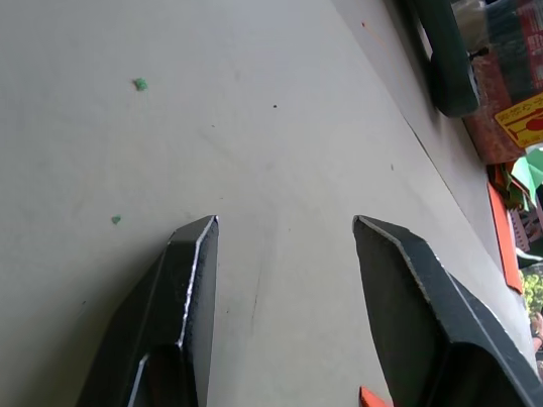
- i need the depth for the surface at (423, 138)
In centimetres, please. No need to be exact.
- Approximately 29 cm.
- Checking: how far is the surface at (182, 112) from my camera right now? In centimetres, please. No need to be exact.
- Approximately 10 cm.
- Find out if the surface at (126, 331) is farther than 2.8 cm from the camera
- Yes.
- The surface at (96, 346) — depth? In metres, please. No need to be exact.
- Approximately 0.07 m.
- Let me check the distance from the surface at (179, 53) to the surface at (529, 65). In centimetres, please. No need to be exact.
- Approximately 40 cm.
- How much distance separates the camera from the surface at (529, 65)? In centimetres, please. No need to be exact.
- Approximately 39 cm.
